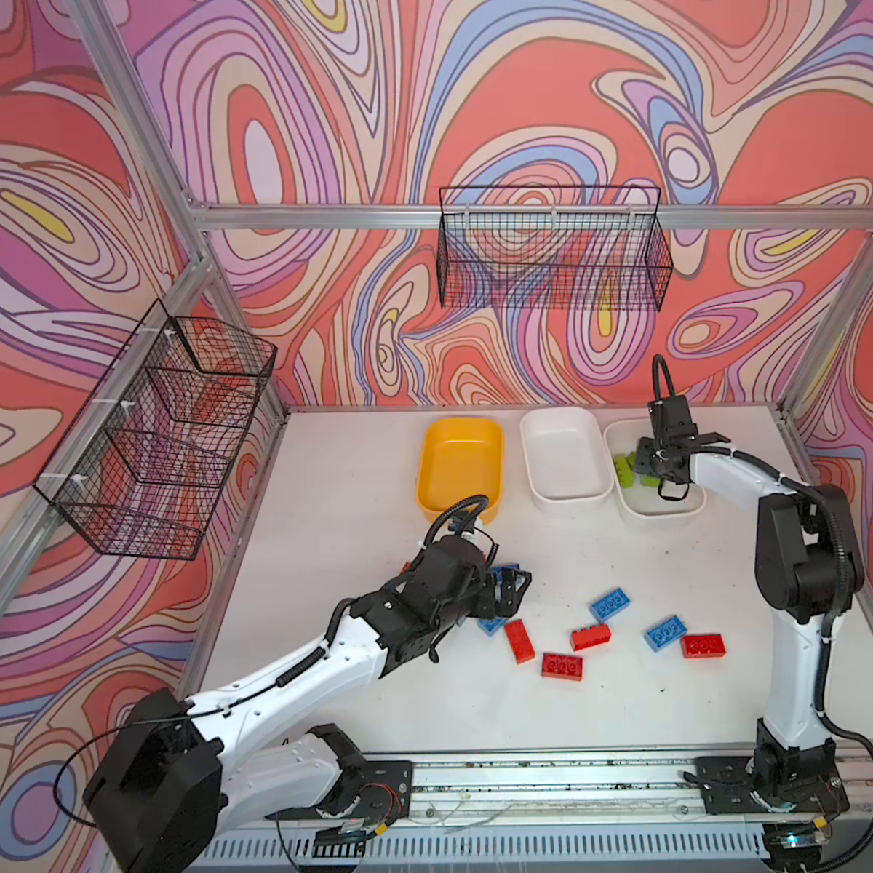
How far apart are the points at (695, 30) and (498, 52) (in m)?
0.28
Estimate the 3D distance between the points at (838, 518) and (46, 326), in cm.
94.9
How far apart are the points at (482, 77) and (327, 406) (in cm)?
77.3
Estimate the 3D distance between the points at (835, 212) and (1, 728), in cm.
138.4
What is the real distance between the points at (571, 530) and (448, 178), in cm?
67.3
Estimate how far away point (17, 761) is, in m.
0.60
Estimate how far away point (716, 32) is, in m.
0.77
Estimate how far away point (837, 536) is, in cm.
57.9
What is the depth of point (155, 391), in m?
0.80
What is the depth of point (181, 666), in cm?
90.0
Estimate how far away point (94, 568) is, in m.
0.72
